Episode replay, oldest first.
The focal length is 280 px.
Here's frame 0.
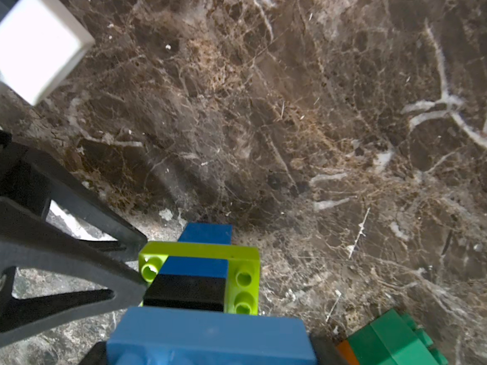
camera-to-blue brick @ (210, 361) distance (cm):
8.2
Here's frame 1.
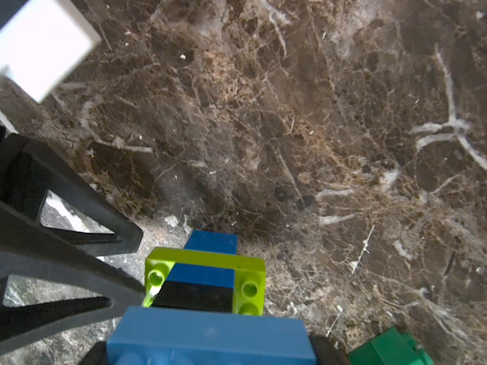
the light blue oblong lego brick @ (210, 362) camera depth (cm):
8.2
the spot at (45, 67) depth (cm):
8.8
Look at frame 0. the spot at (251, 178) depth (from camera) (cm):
19.5
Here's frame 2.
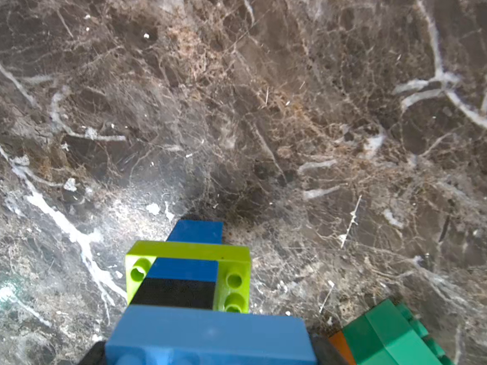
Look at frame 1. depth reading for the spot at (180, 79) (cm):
18.8
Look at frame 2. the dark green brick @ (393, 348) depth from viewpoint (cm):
17.4
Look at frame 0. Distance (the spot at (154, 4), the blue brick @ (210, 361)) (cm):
19.0
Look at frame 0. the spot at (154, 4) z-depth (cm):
17.9
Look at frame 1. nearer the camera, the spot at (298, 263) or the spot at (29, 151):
spot at (29, 151)
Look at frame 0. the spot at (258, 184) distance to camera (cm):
19.6
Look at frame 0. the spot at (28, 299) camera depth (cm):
12.6
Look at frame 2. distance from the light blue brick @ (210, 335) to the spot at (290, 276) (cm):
12.2
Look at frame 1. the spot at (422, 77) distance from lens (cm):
19.1
